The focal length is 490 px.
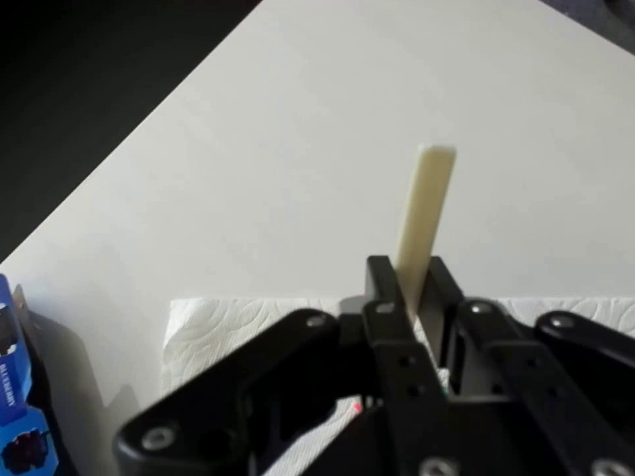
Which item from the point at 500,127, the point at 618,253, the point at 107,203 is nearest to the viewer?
the point at 618,253

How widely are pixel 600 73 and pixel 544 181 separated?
0.260 feet

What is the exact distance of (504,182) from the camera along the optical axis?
0.941ft

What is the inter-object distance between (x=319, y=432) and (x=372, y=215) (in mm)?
127

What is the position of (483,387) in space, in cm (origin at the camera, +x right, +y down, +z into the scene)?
(3.7, 3.3, 10.8)

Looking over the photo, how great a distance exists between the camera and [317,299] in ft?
0.94

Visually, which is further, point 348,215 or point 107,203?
point 107,203

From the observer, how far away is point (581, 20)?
0.32 meters

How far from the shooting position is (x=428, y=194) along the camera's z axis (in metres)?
0.14

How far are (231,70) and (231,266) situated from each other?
0.14 m

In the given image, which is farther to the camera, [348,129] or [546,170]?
[348,129]

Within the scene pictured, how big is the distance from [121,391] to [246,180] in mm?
149

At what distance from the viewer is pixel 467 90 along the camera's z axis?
12.06 inches

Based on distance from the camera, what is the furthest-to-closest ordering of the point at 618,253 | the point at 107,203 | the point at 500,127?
the point at 107,203
the point at 500,127
the point at 618,253

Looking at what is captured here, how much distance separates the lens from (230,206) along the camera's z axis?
12.19 inches

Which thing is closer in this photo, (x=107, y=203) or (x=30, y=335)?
(x=30, y=335)

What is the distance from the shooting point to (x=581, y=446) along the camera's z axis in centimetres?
7.4

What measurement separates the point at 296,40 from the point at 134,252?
0.591 feet

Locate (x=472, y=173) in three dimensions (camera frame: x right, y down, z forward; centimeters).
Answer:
(9.3, -3.9, 29.1)

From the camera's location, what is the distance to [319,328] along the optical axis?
0.383ft

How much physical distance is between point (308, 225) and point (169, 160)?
0.11m

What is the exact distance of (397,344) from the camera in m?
0.11

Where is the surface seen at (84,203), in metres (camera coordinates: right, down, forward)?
(-0.157, -0.023, 0.327)
